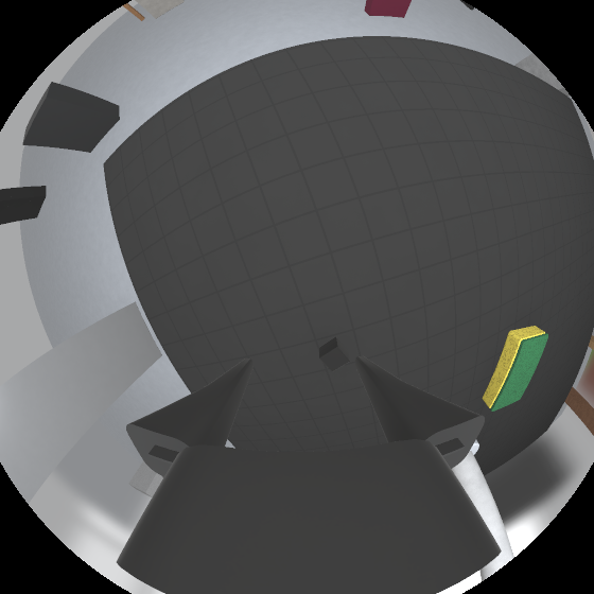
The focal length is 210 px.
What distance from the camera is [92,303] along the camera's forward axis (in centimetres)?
125.7

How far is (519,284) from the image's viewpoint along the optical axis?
0.493 ft

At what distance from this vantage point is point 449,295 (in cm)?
16.6

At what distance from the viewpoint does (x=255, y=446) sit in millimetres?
262

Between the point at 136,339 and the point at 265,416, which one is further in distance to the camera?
the point at 136,339

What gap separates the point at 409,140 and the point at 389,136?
0.062 feet

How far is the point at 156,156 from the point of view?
0.149 metres

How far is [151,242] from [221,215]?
88 mm

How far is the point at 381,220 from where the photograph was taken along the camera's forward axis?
15.4 cm

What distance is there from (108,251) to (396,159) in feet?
5.742

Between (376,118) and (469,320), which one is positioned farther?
(469,320)

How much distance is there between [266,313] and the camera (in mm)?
189

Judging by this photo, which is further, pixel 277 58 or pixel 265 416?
pixel 265 416

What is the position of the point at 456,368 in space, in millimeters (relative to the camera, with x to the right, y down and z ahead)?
(189, 85, 190)

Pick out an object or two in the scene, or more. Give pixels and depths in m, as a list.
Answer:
- sponge [514, 366]: 0.148 m

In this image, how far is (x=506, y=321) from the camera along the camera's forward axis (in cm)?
16.6

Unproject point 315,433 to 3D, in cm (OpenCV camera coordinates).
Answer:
(2.4, 17.9, 23.8)

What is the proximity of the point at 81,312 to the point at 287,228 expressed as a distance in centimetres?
245.7
